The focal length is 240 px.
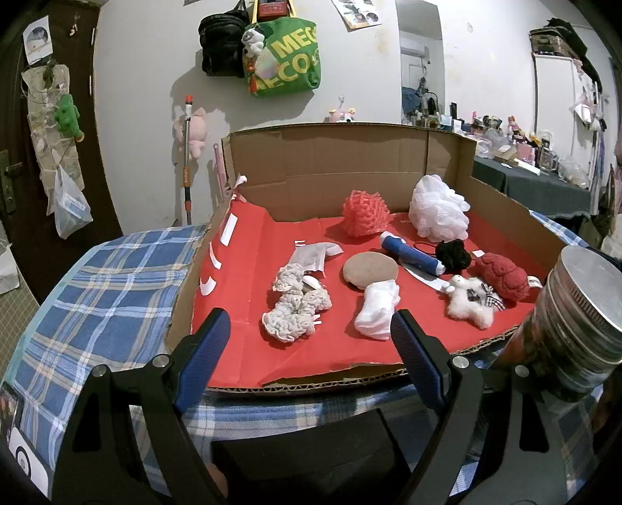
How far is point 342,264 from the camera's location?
0.831 feet

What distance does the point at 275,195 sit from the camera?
32.6cm

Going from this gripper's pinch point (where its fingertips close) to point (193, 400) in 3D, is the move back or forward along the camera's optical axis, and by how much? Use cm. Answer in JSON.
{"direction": "back", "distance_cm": 6.7}

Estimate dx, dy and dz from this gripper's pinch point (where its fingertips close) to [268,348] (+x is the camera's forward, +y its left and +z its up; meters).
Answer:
(0.032, 0.029, -0.039)

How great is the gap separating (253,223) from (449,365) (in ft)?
0.853

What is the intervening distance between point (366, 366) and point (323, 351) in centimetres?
4.0

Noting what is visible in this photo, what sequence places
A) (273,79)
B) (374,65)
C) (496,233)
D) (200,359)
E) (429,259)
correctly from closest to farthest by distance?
(200,359) → (429,259) → (496,233) → (273,79) → (374,65)

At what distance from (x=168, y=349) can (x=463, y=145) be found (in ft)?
1.417

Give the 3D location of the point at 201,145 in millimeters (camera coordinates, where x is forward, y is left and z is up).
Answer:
(994, 513, 494)

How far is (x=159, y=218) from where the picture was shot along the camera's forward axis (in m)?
1.230

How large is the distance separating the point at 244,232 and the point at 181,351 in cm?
20.1

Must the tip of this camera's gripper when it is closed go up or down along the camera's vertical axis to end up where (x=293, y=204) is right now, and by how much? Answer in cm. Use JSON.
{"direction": "up", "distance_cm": 9.7}

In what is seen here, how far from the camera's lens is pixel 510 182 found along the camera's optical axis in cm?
58.8

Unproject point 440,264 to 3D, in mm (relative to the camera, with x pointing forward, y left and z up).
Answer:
(213, -130, -17)

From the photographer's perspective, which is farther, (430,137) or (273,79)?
(273,79)

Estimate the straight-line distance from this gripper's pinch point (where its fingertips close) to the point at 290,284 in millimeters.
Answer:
60

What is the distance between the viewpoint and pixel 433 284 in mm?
217

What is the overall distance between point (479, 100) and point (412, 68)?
307.8 centimetres

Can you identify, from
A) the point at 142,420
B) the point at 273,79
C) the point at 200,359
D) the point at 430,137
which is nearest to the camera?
the point at 200,359

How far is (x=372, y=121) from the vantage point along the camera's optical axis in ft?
3.565

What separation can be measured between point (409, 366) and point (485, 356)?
4.69 inches

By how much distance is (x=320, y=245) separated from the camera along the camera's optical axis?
0.255 meters

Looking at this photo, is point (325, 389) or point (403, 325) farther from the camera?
point (325, 389)

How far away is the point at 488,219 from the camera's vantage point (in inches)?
10.85

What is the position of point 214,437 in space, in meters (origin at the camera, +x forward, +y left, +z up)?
(0.107, 0.059, -0.119)

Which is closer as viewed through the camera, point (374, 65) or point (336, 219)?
point (336, 219)

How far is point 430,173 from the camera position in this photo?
1.073ft
